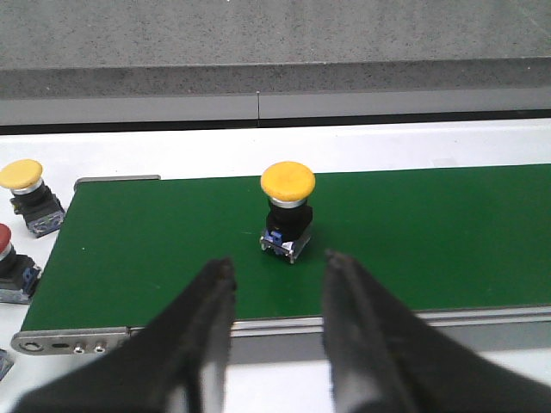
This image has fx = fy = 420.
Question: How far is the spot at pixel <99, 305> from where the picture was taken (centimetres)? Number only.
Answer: 30.7

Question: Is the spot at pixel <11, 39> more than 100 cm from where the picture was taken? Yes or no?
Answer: no

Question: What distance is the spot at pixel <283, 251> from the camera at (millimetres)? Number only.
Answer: 324

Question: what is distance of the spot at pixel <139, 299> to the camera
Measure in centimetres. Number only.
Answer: 31.0

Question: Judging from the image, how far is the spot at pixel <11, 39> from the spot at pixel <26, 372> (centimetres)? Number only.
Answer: 41.2

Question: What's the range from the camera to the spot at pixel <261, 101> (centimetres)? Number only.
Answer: 54.9

